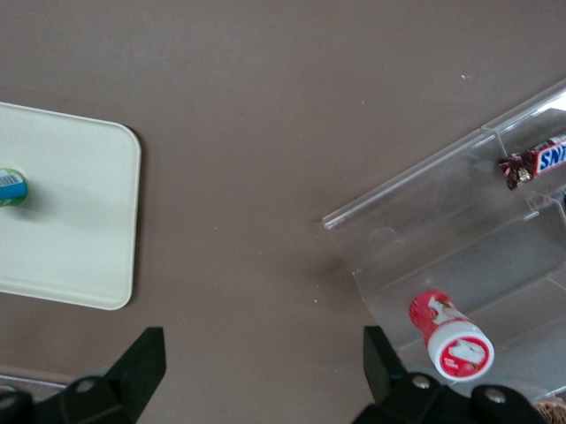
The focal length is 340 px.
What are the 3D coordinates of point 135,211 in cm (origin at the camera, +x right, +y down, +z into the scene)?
(-20.5, -0.1, 46.0)

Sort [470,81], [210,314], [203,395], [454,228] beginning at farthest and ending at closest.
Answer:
[203,395] → [210,314] → [454,228] → [470,81]

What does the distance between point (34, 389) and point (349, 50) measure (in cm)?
68.5

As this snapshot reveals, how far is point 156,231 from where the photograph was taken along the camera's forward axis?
1.540 feet

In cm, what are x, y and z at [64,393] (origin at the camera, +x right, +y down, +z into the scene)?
(-6.2, 5.1, 9.4)

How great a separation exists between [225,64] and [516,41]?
0.346 metres

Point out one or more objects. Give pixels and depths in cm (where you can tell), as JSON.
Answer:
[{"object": "tray", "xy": [80, 230], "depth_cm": 47.0}, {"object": "acrylic stand", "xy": [460, 239]}, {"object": "red-lidded gum bottle", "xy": [450, 336], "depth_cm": 30.6}]

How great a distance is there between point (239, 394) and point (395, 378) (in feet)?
1.658

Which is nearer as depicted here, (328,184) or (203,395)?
(328,184)

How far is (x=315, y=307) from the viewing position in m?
0.492

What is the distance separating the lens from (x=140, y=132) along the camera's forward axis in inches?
17.15

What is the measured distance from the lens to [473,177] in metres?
0.436

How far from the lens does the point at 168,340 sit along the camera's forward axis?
1.683 ft

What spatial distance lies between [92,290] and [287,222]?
0.303m

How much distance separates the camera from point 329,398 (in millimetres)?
531

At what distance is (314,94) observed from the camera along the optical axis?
1.371ft

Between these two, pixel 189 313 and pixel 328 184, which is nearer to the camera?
pixel 328 184

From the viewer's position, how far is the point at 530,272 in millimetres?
466
